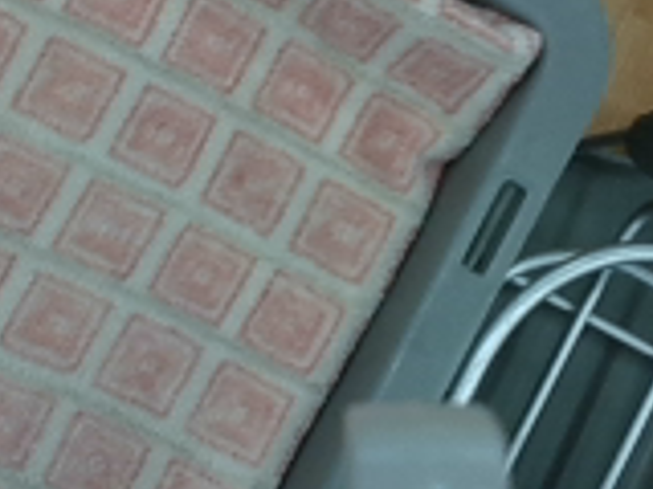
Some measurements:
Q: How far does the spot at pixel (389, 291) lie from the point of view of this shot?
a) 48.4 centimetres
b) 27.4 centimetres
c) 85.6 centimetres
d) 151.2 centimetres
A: b
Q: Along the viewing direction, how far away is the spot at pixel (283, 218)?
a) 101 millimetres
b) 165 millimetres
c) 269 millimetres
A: c
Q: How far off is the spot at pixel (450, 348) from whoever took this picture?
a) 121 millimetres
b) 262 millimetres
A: b
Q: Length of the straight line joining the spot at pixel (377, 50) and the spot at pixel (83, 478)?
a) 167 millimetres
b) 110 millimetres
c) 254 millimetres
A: b
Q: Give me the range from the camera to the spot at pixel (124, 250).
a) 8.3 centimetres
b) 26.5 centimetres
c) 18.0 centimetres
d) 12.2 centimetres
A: b
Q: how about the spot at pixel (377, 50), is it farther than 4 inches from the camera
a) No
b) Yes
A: b
